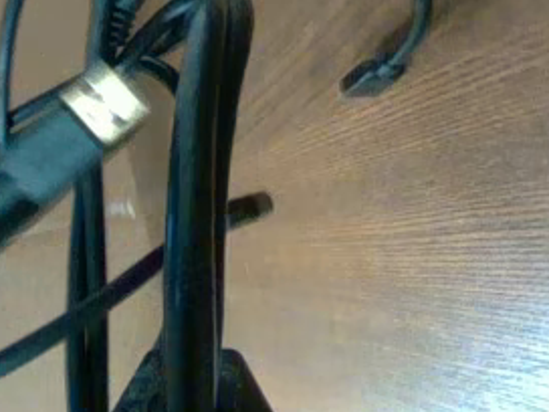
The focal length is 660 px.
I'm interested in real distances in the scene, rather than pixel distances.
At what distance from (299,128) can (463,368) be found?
136 mm

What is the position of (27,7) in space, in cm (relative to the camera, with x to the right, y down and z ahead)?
(-33.2, -26.7, 83.1)

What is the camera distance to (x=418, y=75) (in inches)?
8.98

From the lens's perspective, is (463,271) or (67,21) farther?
(67,21)

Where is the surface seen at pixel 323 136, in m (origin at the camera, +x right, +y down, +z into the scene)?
(0.022, -0.032, 0.305)

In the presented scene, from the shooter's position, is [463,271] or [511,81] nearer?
[511,81]

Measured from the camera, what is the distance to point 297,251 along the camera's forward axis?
370mm

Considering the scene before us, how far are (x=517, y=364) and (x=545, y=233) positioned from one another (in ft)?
0.166

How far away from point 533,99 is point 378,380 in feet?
0.574

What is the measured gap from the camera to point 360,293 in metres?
0.313

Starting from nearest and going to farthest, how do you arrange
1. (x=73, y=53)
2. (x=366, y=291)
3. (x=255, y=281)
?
(x=366, y=291), (x=255, y=281), (x=73, y=53)

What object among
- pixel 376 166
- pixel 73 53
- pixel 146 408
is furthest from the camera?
pixel 73 53

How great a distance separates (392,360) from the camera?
0.986 ft

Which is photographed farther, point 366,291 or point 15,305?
point 15,305

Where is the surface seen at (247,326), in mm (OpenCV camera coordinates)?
(-22, 90, 505)

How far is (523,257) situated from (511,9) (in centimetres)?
7.3

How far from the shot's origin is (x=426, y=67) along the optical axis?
22.2cm

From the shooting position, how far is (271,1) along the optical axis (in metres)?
0.320

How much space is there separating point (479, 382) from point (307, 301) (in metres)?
0.143

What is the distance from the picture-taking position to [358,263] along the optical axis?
307mm

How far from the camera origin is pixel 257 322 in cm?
47.9

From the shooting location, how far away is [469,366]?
247 mm

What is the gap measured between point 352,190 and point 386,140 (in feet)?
0.135
